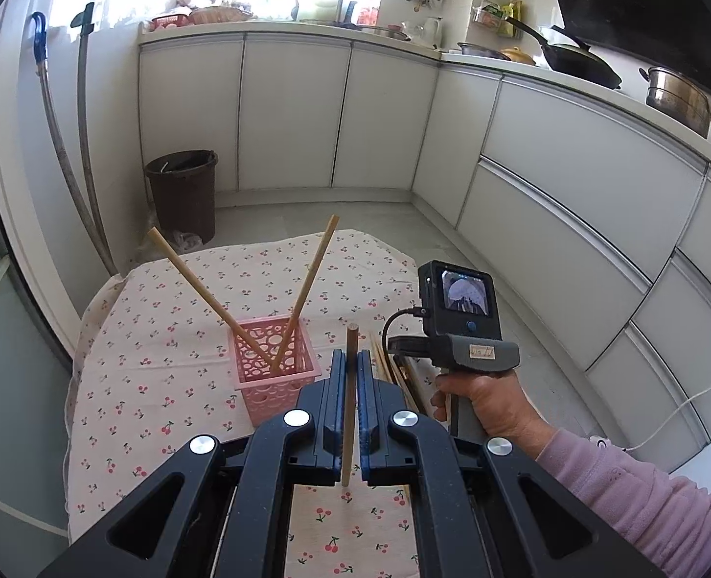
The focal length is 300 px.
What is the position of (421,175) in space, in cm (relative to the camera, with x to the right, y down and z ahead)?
(30.4, -52.0, 129.7)

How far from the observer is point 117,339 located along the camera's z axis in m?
0.334

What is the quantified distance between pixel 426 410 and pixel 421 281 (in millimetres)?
163

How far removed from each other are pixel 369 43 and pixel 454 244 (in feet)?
2.951

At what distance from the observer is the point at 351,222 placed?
1.221m

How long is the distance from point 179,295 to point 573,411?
3.213ft

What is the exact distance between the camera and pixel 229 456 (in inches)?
2.73

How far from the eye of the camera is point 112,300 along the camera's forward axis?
39.5cm

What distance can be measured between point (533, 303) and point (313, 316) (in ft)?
2.391

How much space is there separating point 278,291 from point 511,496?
438 millimetres

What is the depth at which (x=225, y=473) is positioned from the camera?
0.062 meters

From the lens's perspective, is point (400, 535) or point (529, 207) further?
point (529, 207)

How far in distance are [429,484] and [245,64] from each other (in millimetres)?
1183

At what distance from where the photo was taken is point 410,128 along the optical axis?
117.1 cm

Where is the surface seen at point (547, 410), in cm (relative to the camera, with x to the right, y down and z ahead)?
(51.3, 32.7, 64.1)

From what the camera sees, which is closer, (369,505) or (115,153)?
(369,505)

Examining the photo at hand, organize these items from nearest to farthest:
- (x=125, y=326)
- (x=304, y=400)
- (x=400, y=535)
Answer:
(x=304, y=400), (x=400, y=535), (x=125, y=326)

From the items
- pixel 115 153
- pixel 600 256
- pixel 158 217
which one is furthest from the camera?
pixel 158 217

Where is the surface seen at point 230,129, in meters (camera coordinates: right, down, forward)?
(-0.466, -0.593, 0.940)

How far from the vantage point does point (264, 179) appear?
113.6cm

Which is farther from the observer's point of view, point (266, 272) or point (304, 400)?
point (266, 272)

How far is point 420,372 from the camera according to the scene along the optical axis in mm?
388

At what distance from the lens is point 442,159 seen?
3.738ft
